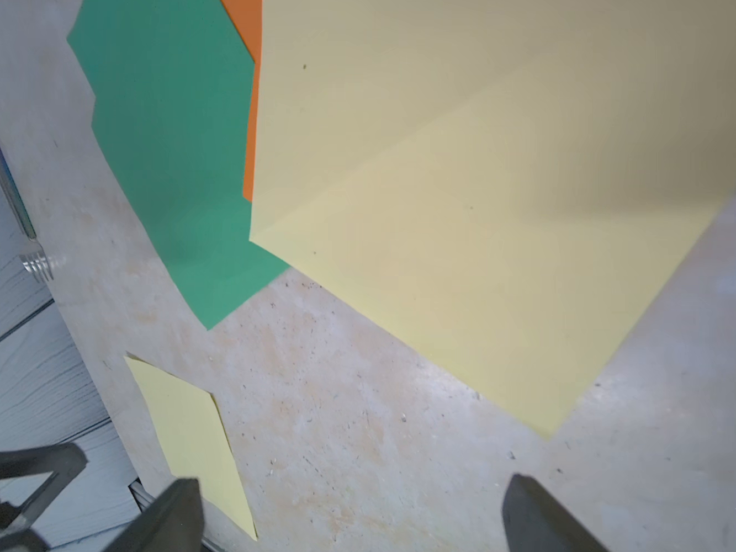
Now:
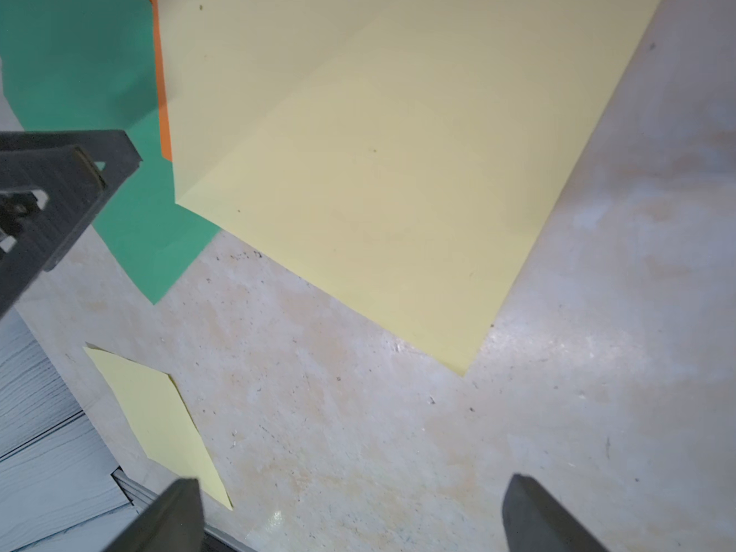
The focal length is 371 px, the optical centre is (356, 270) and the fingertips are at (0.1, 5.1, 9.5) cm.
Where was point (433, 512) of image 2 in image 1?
out of view
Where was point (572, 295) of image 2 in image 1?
[701, 363]
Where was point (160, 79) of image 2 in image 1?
[254, 117]
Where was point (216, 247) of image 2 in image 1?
[287, 276]
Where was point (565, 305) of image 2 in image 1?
[690, 373]
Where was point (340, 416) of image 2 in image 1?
[399, 459]
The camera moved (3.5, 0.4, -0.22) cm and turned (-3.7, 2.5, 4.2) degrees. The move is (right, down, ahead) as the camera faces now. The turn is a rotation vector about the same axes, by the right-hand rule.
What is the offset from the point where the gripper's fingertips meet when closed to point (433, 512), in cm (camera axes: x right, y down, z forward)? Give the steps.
Same point in image 1: out of view, so can't triangulate
Depth by eye ≈ 23.9 cm
Right of the camera ≈ 4.9 cm
Down from the camera ≈ 14.5 cm
Offset = (right, down, depth) − fingertips = (4.9, 14.5, 23.9) − (0.1, 5.1, 9.5) = (4.8, 9.4, 14.4) cm
If I closed now, would that point be between the fingertips? no
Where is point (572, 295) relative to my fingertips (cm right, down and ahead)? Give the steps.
Same point in image 1: (701, 363)
Lens distortion: small
With the camera's turn undone = (701, 363) rotated by (3.7, -2.5, -4.2) degrees = (673, 311)
Shift in x = 673 − 572 = 101 px
Pixels from centre = 673 − 356 = 317 px
Depth = (focal length × move right − pixels from centre × move ahead) / shift = (371 × 3.5 − 317 × (-0.22)) / 101 = (1298.5 − (-69.74)) / 101 = 1368.24 / 101 = 13.5 cm
Right of the camera = (x − centre x) × depth / focal length = (572 − 356) × 13.5 / 371 = 7.9 cm
Down from the camera = (y − centre y) × depth / focal length = (295 − 270) × 13.5 / 371 = 0.9 cm
Offset = (right, down, depth) − fingertips = (7.9, 0.9, 13.5) − (0.1, 5.1, 9.5) = (7.8, -4.2, 4.0) cm
If I closed now, would that point be between the fingertips? no
